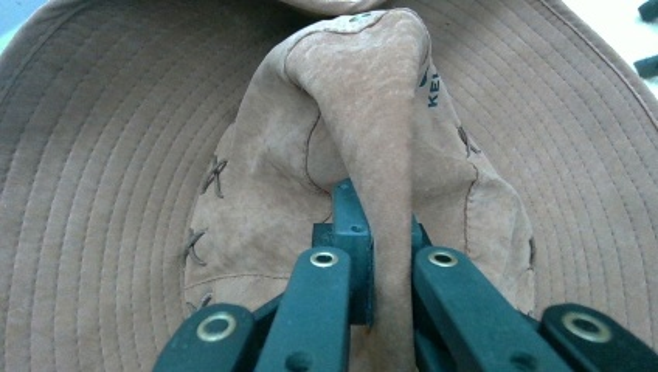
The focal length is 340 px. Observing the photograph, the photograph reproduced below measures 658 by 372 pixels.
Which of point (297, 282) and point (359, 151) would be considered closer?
point (297, 282)

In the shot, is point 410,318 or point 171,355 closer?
point 171,355

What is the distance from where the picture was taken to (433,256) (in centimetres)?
7.6

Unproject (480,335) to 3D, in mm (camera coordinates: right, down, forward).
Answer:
(24, 24, 54)

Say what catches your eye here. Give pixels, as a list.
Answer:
- hat (140, 155)

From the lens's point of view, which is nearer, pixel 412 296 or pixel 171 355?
pixel 171 355

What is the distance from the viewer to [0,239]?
5.09 inches

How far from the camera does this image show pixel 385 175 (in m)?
0.086

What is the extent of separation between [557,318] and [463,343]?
0.019m

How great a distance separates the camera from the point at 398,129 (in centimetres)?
8.7

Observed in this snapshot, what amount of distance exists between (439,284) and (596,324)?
1.01 inches

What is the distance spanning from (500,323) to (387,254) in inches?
1.17

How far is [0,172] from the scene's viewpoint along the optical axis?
12.7 cm

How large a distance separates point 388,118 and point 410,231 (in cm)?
3.0

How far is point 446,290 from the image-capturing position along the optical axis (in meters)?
0.065

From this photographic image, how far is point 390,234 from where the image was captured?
8.2cm

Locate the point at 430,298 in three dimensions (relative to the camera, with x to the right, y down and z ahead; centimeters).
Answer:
(2.0, 2.2, 6.7)

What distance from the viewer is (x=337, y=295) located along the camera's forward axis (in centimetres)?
6.3
